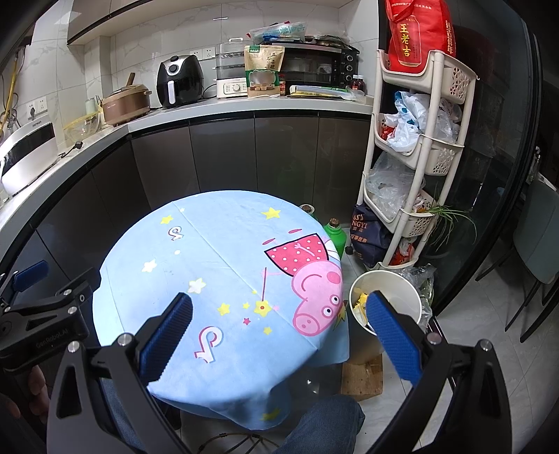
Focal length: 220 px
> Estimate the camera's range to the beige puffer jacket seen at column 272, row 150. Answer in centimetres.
beige puffer jacket not visible
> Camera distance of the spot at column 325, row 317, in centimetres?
33.0
